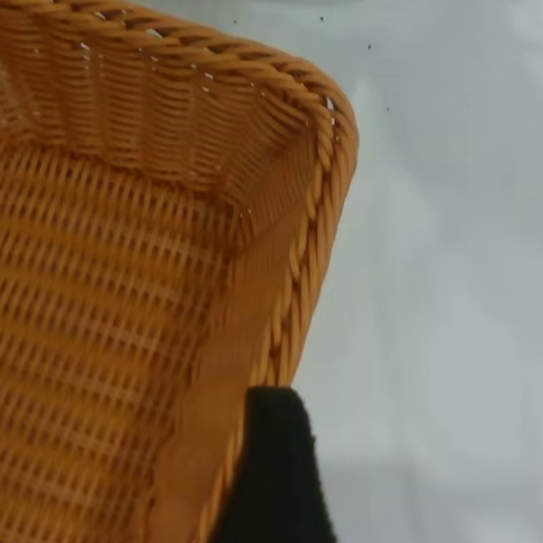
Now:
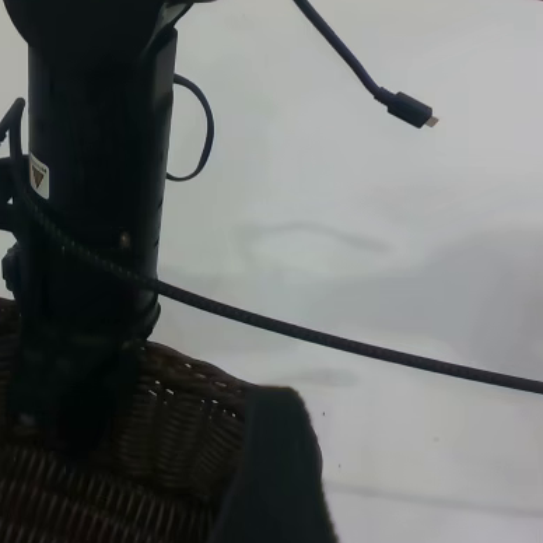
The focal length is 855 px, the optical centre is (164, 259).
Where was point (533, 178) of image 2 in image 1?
out of view
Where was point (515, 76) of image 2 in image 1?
out of view
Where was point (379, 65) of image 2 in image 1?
out of view
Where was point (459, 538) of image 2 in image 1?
[518, 209]
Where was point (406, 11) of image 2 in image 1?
out of view
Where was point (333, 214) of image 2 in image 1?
out of view
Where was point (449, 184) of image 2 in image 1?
out of view
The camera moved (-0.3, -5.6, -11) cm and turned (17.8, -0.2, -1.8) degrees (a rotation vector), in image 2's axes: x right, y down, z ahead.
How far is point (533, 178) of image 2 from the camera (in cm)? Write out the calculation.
In image 1: out of view, so can't triangulate
Depth ≈ 68.9 cm
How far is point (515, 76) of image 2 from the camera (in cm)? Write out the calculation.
In image 1: out of view, so can't triangulate
Depth ≈ 75.3 cm
